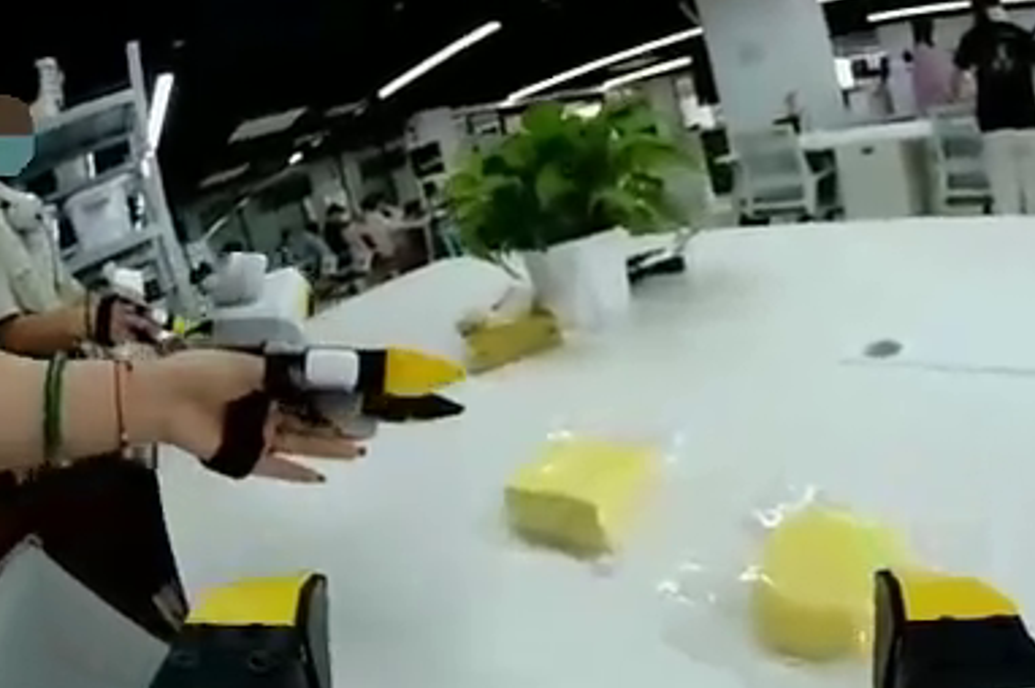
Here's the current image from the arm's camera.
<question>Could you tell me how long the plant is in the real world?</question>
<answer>13.7 in</answer>
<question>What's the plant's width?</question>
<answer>7.4 in</answer>
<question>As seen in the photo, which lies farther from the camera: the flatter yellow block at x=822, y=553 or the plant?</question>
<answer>the plant</answer>
